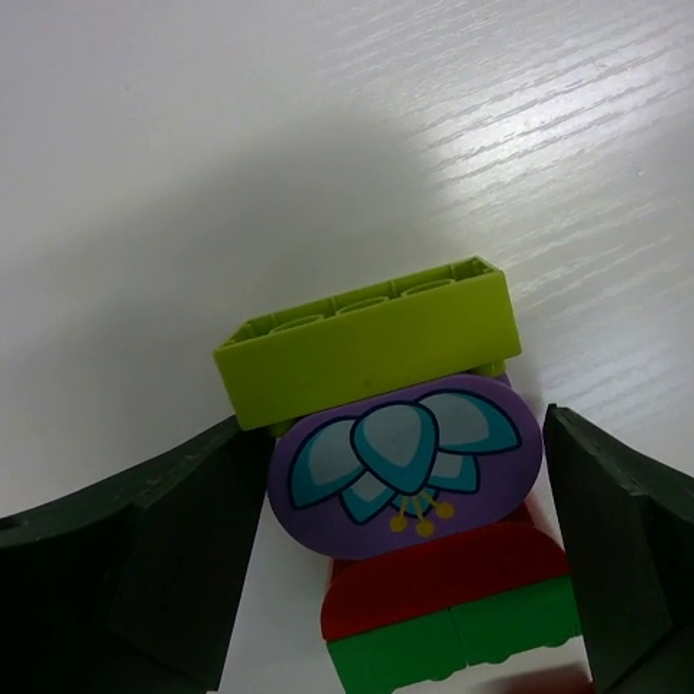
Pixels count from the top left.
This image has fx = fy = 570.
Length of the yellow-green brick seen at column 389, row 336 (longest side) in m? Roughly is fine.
0.06m.
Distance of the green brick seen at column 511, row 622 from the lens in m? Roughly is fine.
0.13m.
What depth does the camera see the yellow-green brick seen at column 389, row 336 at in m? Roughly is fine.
0.12m.
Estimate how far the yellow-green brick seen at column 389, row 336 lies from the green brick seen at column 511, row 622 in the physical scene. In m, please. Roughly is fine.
0.08m.
